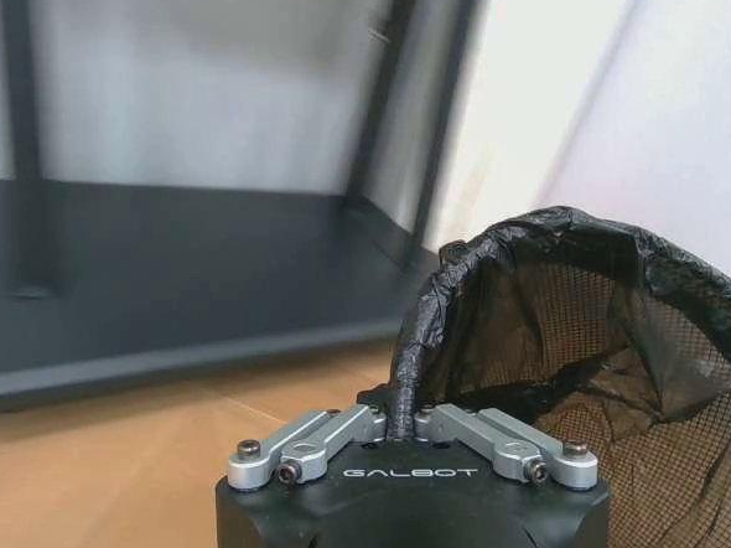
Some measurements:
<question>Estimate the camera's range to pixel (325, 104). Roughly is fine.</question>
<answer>95cm</answer>
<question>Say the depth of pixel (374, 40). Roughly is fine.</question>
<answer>83cm</answer>
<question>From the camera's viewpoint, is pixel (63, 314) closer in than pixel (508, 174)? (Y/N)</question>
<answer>Y</answer>
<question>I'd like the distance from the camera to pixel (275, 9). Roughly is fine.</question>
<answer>81cm</answer>
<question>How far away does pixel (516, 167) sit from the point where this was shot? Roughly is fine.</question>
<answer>109cm</answer>
